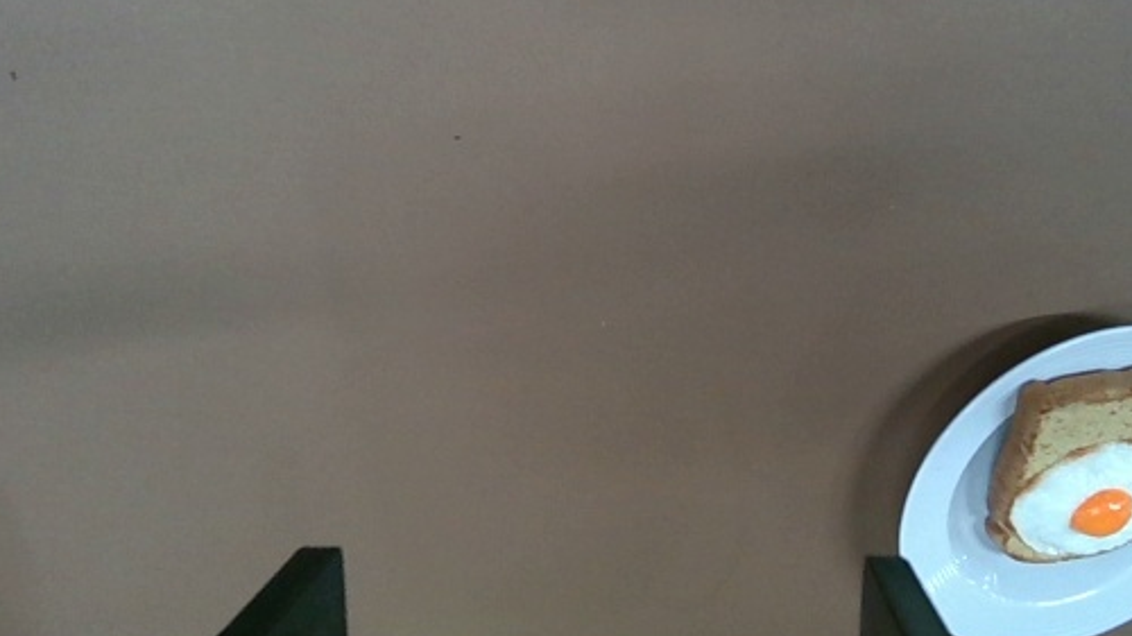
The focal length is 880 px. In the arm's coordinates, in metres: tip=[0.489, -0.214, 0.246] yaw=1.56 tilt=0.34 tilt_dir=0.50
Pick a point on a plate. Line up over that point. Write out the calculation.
Plate: at (1001, 603)
Where the gripper would land: (537, 205)
Error right in the picture: about 0.252 m
Error up in the picture: about -0.258 m
Picture right, in the arm's axes = (cos(yaw), sin(yaw)) = (cos(1.56), sin(1.56)) = (0.011, 1.000)
Picture up, in the arm's axes = (-sin(yaw), cos(yaw)) = (-1.000, 0.011)
Move = error right * picture right + error up * picture up = 0.252 * (0.011, 1.000) + (-0.258) * (-1.000, 0.011) = (0.261, 0.249) m
Target = tip + move = (0.489, -0.214) + (0.261, 0.249) = (0.750, 0.035) m
Distance to move = sqrt(0.261^2 + 0.249^2) = 0.361 m
Lined up to begin with (within 0.02 m)? 0.361 >= 0.02, so no
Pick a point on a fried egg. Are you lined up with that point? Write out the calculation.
Fried egg: at (1101, 494)
Where the gripper would land: (537, 205)
Error right in the picture: about 0.288 m
Error up in the picture: about -0.173 m
Picture right, in the arm's axes = (cos(yaw), sin(yaw)) = (cos(1.56), sin(1.56)) = (0.011, 1.000)
Picture up, in the arm's axes = (-sin(yaw), cos(yaw)) = (-1.000, 0.011)
Move = error right * picture right + error up * picture up = 0.288 * (0.011, 1.000) + (-0.173) * (-1.000, 0.011) = (0.176, 0.286) m
Target = tip + move = (0.489, -0.214) + (0.176, 0.286) = (0.665, 0.072) m
Distance to move = sqrt(0.176^2 + 0.286^2) = 0.336 m
Lined up (within 0.02 m)? 0.336 >= 0.02, so no
